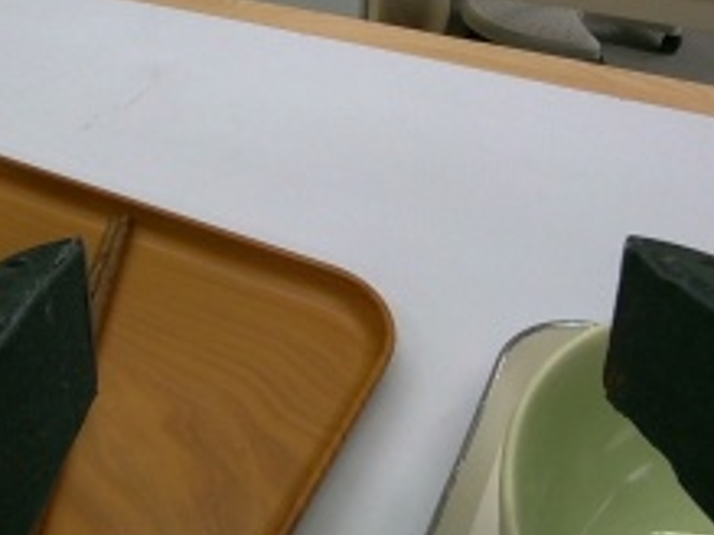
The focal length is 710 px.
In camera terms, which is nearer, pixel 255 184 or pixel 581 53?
pixel 255 184

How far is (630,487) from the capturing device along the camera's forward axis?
17.3 cm

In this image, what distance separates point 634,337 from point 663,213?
237 mm

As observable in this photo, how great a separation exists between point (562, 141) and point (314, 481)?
238 millimetres

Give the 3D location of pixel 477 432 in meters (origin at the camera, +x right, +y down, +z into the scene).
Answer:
(0.032, 0.044, 0.198)

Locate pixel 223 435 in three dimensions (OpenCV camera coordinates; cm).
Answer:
(-3.9, 4.9, 20.7)

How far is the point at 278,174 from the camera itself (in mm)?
322

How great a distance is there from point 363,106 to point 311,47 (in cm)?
8.7

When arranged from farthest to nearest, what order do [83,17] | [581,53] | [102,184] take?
[581,53] > [83,17] > [102,184]

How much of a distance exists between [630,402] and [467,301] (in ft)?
0.53

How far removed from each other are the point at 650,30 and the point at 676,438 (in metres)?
2.13

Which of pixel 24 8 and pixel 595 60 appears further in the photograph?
pixel 595 60

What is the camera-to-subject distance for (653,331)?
0.310 feet

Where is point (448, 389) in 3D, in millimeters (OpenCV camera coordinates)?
(28, 38, 230)

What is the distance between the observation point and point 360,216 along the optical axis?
0.983 ft

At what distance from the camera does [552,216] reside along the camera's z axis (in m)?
0.31

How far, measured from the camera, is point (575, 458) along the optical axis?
0.16m

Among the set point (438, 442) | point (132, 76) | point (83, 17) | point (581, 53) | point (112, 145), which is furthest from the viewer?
point (581, 53)

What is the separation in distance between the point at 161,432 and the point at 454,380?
93 millimetres

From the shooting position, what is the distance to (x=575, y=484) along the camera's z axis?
161 millimetres

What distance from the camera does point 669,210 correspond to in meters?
0.32

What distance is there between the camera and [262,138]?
34.8 cm
